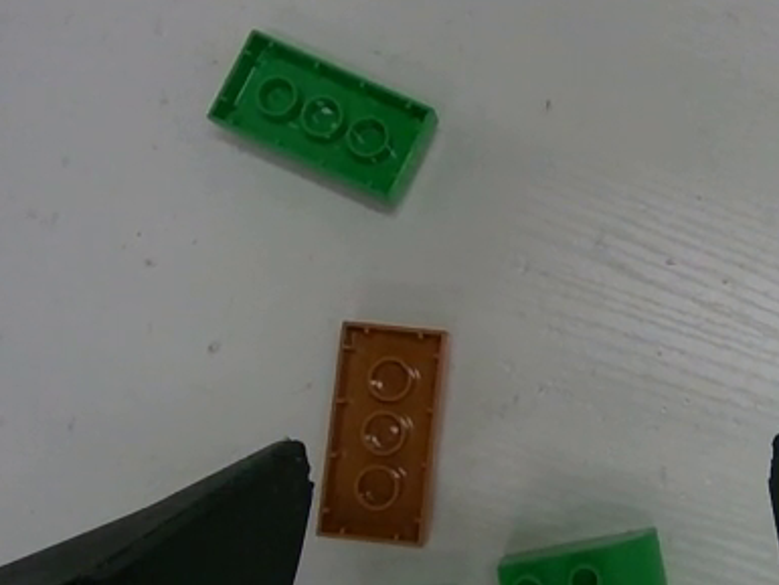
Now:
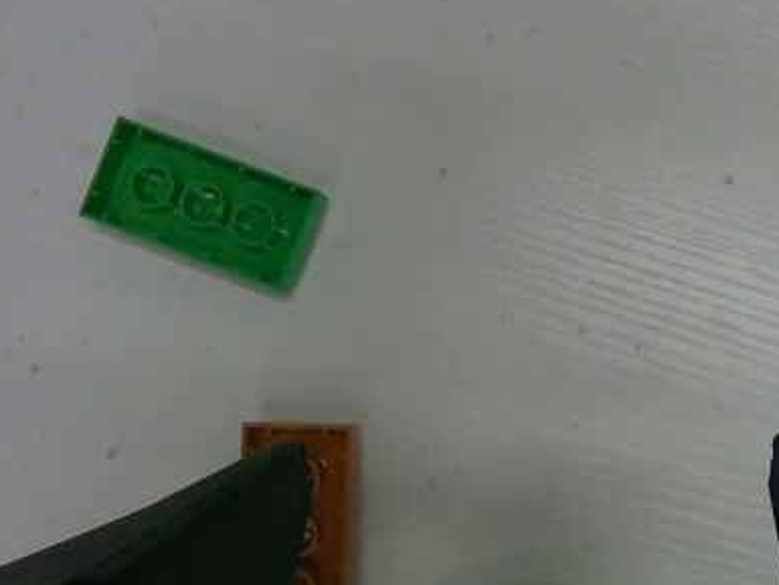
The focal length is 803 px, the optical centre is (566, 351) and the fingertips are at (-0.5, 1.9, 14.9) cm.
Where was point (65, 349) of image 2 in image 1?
[179, 246]
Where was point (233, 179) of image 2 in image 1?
[352, 95]
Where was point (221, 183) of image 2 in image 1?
[341, 98]
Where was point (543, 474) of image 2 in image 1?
[624, 397]
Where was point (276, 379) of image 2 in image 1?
[376, 284]
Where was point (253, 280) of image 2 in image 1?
[363, 189]
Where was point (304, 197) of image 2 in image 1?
[417, 116]
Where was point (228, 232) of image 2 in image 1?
[343, 143]
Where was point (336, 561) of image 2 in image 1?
[422, 459]
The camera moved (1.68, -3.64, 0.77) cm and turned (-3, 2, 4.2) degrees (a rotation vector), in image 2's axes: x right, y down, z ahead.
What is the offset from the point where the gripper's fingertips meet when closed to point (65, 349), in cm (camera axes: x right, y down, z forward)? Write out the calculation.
Same point in image 1: (179, 246)
Lens distortion: small
Without the rotation = (179, 246) rotated by (3, -2, -4.2) degrees = (132, 231)
Shift in y = 231 - 349 = -118 px
Pixels from centre = 231 - 351 = -120 px
Depth = (focal length * move down - pixels from centre * move ahead) / shift = (803 * (-3.64) - (-120) * 0.77) / (-118) = (-2922.92 - (-92.4)) / (-118) = -2830.52 / (-118) = 24.0 cm
Right of the camera ≈ -15.2 cm
Down from the camera ≈ -0.1 cm
Offset = (right, down, depth) - fingertips = (-15.2, -0.1, 24.0) - (-0.5, 1.9, 14.9) = (-14.7, -2.0, 9.1) cm
If I closed now, would that point be between the fingertips? no
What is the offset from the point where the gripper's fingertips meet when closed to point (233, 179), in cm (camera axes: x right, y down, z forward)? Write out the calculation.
Same point in image 1: (352, 95)
Lens distortion: small
Without the rotation = (352, 95) rotated by (3, -2, -4.2) degrees = (297, 63)
Shift in y = 63 - 179 = -116 px
Pixels from centre = 63 - 351 = -288 px
Depth = (focal length * move down - pixels from centre * move ahead) / shift = (803 * (-3.64) - (-288) * 0.77) / (-116) = (-2922.92 - (-221.76)) / (-116) = -2701.16 / (-116) = 23.3 cm
Right of the camera = (x - centre x) * depth / focal length = (233 - 566) * 23.3 / 803 = -9.7 cm
Down from the camera = (y - centre y) * depth / focal length = (179 - 351) * 23.3 / 803 = -5.0 cm
Offset = (right, down, depth) - fingertips = (-9.7, -5.0, 23.3) - (-0.5, 1.9, 14.9) = (-9.2, -6.9, 8.4) cm
If I closed now, would that point be between the fingertips? no
